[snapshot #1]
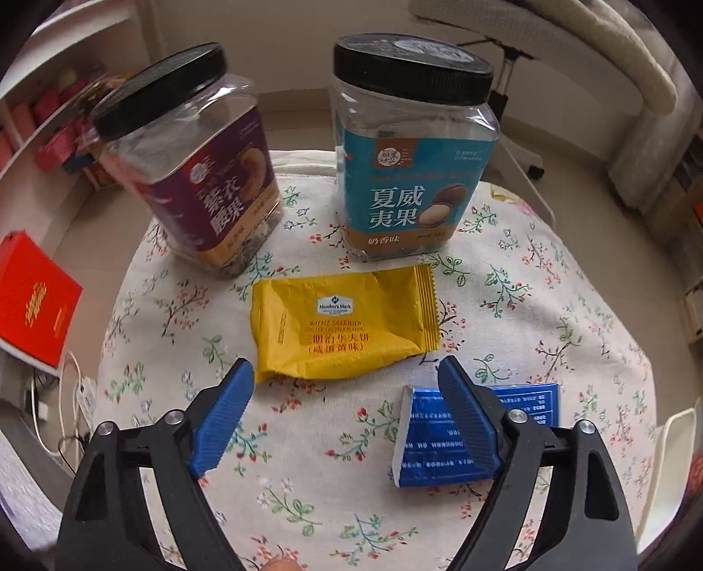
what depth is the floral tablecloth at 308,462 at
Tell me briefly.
14.8 cm from the camera.
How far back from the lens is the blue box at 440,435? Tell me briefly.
Around 12.3 cm.
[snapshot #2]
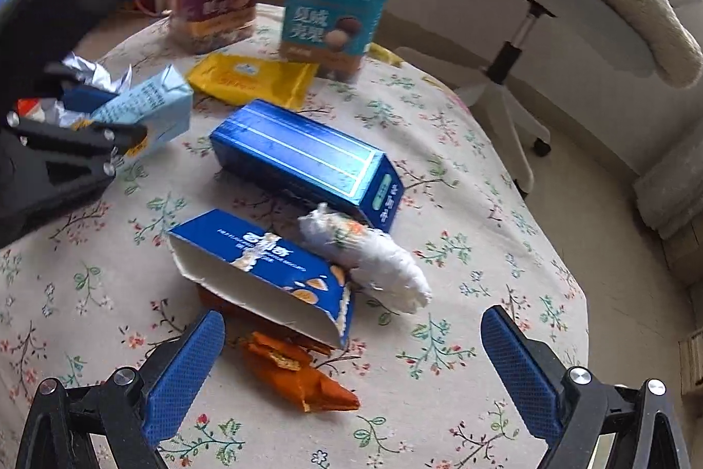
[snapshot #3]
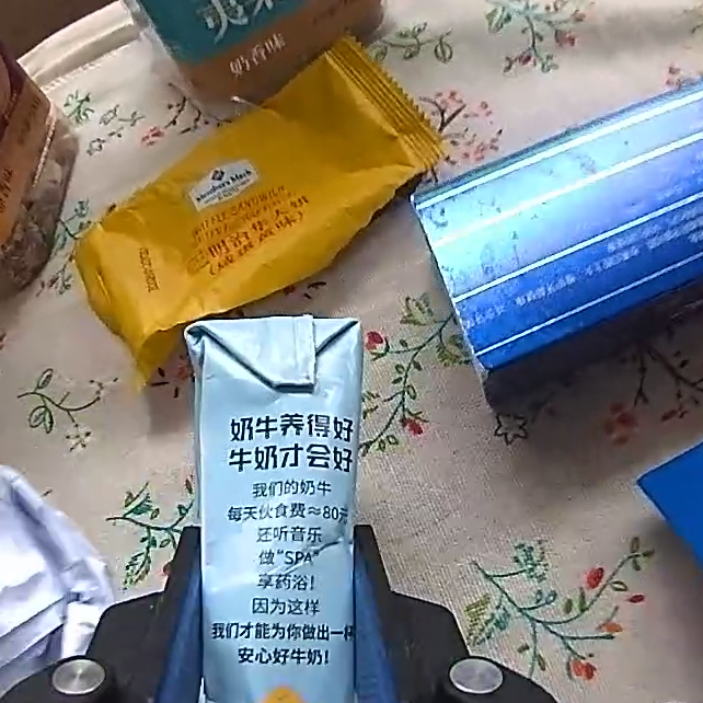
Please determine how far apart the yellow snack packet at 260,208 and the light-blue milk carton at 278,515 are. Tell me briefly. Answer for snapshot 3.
Around 13.1 cm.
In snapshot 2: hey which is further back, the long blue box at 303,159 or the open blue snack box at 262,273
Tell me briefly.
the long blue box
